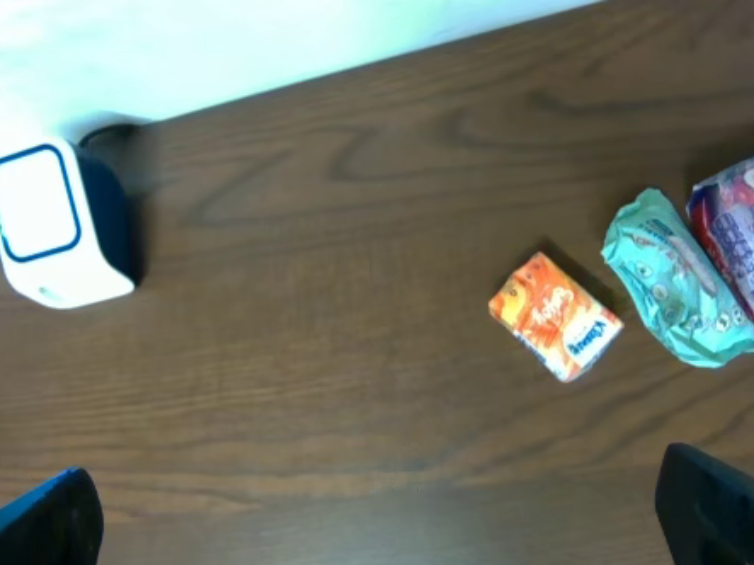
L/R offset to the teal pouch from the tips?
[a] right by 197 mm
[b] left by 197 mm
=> [a]
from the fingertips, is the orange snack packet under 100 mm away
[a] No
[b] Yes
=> [a]
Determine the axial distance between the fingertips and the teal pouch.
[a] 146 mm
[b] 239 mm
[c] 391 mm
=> [b]
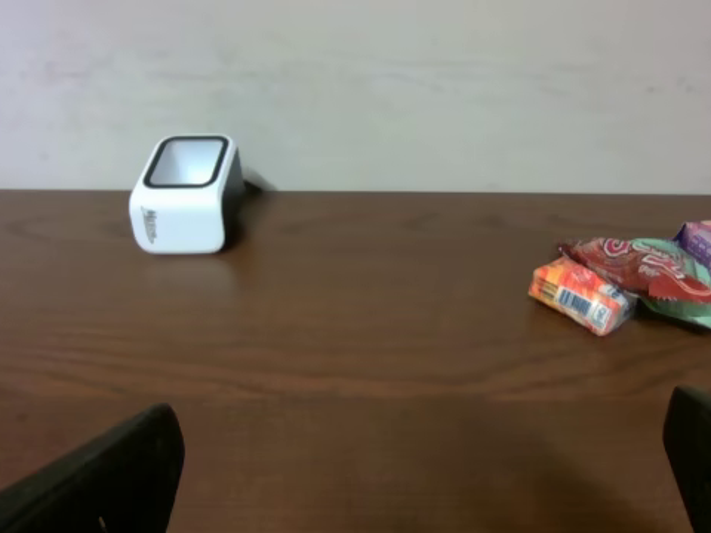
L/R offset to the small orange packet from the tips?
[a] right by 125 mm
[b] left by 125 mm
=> [a]
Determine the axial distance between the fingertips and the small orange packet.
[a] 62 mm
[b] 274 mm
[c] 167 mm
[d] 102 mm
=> [b]
